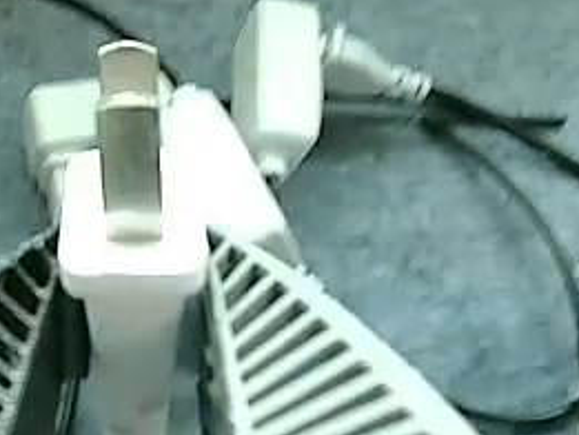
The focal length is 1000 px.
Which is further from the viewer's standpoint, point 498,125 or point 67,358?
point 498,125

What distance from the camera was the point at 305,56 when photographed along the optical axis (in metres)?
0.30

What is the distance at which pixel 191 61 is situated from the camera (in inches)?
13.67

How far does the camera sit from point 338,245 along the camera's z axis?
0.32 meters

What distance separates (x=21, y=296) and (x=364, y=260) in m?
0.21

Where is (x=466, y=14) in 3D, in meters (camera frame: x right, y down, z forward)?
(0.066, -0.075, 0.378)

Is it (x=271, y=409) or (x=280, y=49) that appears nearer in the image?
(x=271, y=409)

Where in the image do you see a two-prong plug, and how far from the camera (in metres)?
(123, 214), 0.113 metres

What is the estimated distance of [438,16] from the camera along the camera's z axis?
14.79 inches

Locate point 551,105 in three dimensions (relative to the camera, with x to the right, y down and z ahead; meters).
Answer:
(0.091, -0.040, 0.363)

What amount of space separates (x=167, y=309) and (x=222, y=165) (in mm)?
154

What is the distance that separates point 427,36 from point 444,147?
0.05 meters

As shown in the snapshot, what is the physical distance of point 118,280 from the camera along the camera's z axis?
0.11 metres

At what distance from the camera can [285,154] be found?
299 millimetres

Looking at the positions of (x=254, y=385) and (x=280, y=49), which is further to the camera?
(x=280, y=49)

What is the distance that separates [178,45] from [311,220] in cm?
8.1

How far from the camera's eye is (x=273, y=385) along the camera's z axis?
0.10m

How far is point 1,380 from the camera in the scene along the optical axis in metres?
0.10
